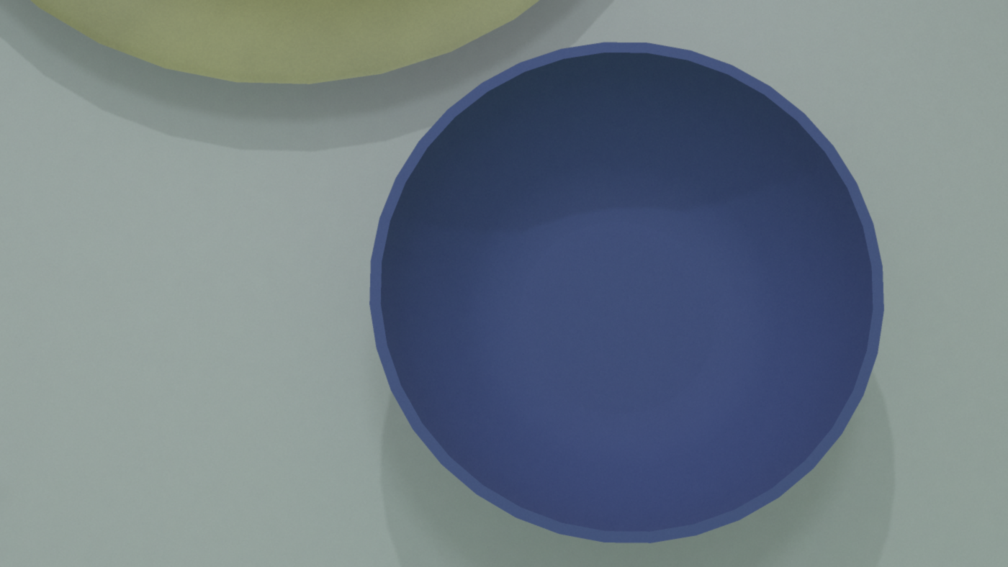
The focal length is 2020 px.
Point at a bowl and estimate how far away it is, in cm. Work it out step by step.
Location: (626, 292)
Opposite edges: (370, 292), (883, 292)
Size in pixels = 883 − 370 = 513 px
Actual size ≈ 13.7 cm
Depth = focal length × actual size / size in pixels = 2020 × 13.7 / 513 = 53.9 cm
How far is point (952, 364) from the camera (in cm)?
58.0
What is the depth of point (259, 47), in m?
0.58
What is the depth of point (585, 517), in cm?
53.5
